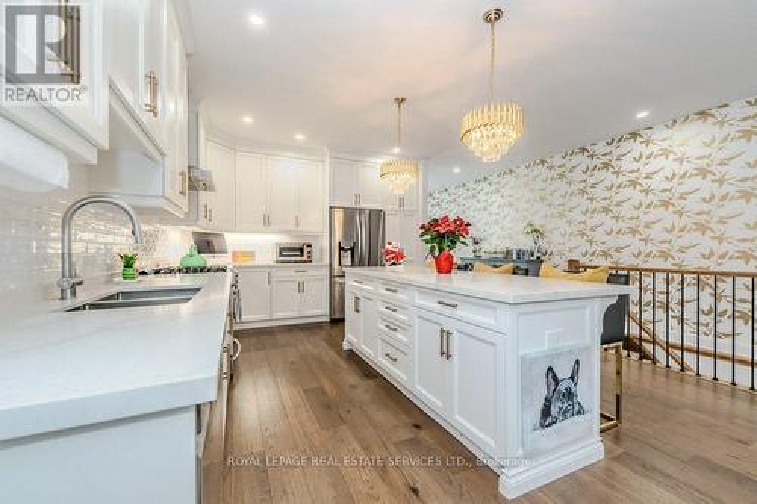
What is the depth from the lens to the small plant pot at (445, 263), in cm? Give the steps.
Edges: (444, 249), (444, 274)
True size parallel to the image plane: about 19.4 cm
Apparent size = 274 - 249 = 25 px
Focal length: about 320 px
Depth = focal length * true size / apparent size = 320 * 19.4 / 25 = 248.3 cm
